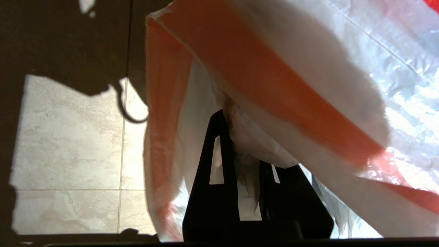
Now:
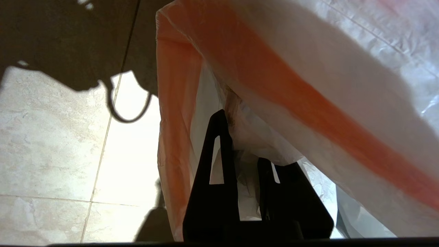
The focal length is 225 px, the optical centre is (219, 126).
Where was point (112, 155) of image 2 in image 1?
[132, 143]
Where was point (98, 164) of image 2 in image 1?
[121, 153]
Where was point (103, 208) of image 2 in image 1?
[133, 195]
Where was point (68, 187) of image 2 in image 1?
[98, 178]
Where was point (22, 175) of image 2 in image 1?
[56, 170]
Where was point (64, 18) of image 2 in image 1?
[65, 13]
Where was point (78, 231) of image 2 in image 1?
[113, 217]
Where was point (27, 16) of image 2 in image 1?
[32, 17]
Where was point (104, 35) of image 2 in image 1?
[105, 24]
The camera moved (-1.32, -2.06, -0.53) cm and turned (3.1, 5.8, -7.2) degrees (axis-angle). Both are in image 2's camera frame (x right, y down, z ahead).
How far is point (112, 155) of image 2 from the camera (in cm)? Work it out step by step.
In image 1: (132, 143)
Lens distortion: small
Corrected for the turn = (132, 143) rotated by (-3.1, -5.8, 7.2) degrees = (102, 143)
Disparity in y = 143 - 155 = -12 px
Pixels from centre = 143 - 126 = 17 px
Depth = (focal length * move down - pixels from centre * move ahead) / disparity = (225 * (-2.06) - 17 * (-0.53)) / (-12) = (-463.5 - (-9.01)) / (-12) = -454.49 / (-12) = 37.9 cm
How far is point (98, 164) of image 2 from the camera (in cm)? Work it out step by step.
In image 1: (121, 153)
Lens distortion: small
Corrected for the turn = (121, 153) rotated by (-3.1, -5.8, 7.2) degrees = (88, 152)
Disparity in y = 152 - 164 = -12 px
Pixels from centre = 152 - 126 = 26 px
Depth = (focal length * move down - pixels from centre * move ahead) / disparity = (225 * (-2.06) - 26 * (-0.53)) / (-12) = (-463.5 - (-13.78)) / (-12) = -449.72 / (-12) = 37.5 cm
